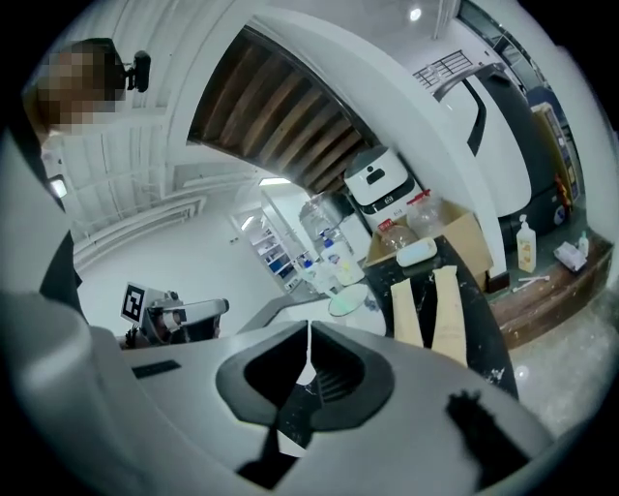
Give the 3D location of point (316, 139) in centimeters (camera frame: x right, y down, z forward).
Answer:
(7.7, -145.7, 172.7)

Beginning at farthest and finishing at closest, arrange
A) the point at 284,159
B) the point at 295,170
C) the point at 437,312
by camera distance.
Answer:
the point at 295,170, the point at 284,159, the point at 437,312

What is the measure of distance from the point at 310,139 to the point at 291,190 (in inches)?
82.48

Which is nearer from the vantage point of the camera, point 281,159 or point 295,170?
point 281,159

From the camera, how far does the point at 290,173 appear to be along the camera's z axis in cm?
214.5

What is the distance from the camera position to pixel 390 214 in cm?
113.8

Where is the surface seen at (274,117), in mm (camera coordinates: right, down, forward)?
(-418, -1468, 1311)

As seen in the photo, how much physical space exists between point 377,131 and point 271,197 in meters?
2.186

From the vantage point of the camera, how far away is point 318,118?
143.9 cm

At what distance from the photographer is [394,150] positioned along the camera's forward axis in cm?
132.7

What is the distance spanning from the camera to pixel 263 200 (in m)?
3.023

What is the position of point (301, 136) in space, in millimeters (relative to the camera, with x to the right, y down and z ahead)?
(-126, -1429, 1615)

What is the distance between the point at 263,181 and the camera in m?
2.855

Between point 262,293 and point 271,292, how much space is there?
7.13 inches

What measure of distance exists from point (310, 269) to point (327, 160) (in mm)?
2083

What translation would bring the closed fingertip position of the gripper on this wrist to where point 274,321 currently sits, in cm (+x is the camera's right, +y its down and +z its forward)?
(-16.9, 29.9, 53.6)

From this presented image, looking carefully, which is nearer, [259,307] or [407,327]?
[407,327]

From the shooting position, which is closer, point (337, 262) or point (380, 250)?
point (337, 262)

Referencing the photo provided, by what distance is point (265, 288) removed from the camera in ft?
8.279

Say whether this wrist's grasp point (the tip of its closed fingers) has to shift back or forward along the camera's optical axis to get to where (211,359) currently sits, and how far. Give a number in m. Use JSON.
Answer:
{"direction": "back", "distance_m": 0.057}

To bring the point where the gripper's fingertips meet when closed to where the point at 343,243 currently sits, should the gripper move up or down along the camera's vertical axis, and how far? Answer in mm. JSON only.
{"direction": "up", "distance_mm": 64}

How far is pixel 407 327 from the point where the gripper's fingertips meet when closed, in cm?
18.7

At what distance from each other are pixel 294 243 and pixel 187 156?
7.171 feet

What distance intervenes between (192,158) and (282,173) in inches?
49.06

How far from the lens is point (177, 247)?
1755mm

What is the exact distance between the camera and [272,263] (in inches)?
213.85

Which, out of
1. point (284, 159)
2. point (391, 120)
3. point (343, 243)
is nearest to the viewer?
point (343, 243)
